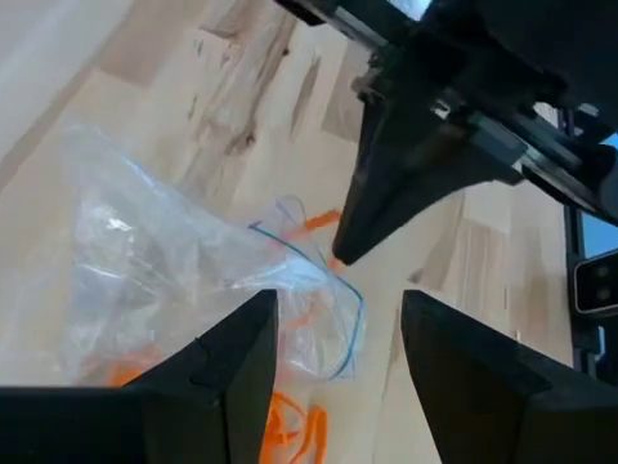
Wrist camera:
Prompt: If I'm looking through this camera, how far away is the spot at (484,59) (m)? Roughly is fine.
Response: 0.14 metres from the camera.

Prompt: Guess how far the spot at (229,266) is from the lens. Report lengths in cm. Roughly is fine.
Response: Looks like 27 centimetres.

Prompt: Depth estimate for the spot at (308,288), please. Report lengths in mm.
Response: It's about 274 millimetres away.

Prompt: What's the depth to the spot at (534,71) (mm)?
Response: Roughly 144 millimetres.

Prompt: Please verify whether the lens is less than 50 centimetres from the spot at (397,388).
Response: Yep

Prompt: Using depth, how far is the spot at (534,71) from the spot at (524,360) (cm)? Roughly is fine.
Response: ~11 centimetres

